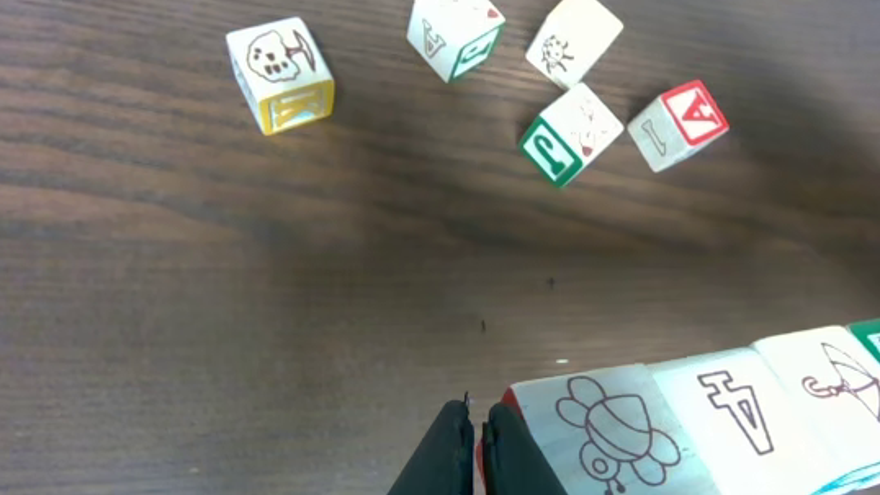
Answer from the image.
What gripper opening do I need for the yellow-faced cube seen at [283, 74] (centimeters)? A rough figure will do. 3 centimeters
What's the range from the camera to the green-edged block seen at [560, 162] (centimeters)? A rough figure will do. 24 centimeters
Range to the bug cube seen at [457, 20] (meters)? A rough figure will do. 0.23 meters
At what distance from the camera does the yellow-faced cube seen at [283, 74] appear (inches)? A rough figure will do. 8 inches
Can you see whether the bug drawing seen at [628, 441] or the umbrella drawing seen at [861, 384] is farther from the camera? The umbrella drawing
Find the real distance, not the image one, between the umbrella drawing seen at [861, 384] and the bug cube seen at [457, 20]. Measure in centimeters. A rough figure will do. 20 centimeters
